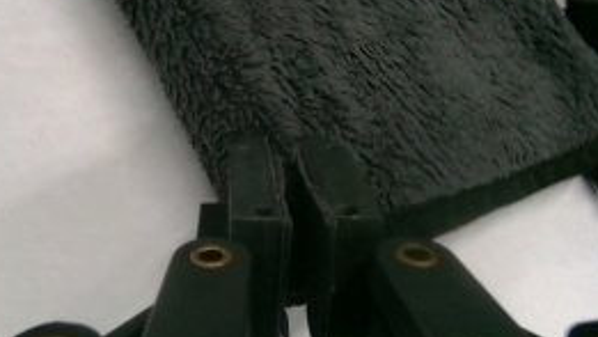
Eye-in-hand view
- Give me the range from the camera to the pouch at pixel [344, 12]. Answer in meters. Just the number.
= 0.133
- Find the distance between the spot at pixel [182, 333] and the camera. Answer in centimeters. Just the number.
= 5.5
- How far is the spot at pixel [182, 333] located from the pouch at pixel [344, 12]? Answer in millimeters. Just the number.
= 102
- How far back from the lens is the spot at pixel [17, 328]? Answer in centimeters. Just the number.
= 9.7
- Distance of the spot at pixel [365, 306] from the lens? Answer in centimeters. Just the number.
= 8.1
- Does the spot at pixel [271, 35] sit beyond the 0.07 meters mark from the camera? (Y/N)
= Y.
